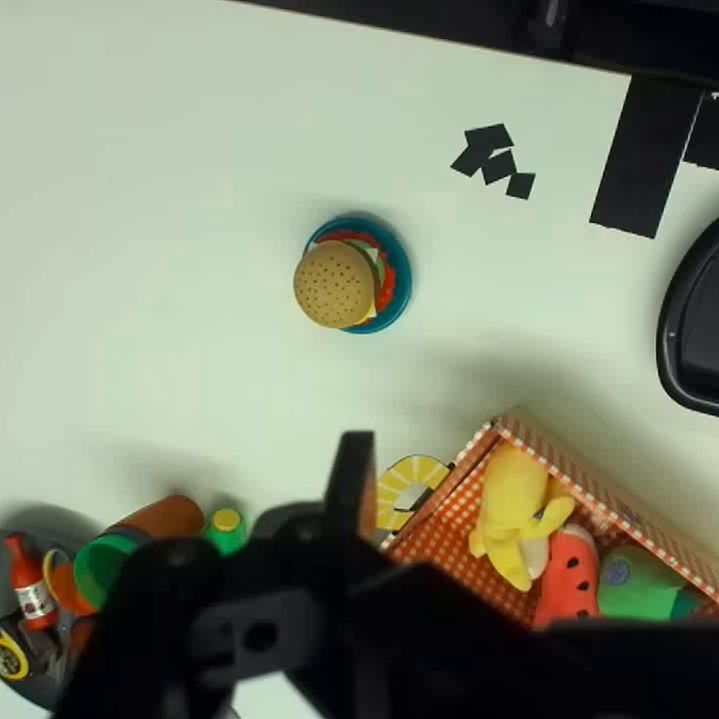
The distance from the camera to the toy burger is 57.0 centimeters.
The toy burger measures 9.3 centimeters across.
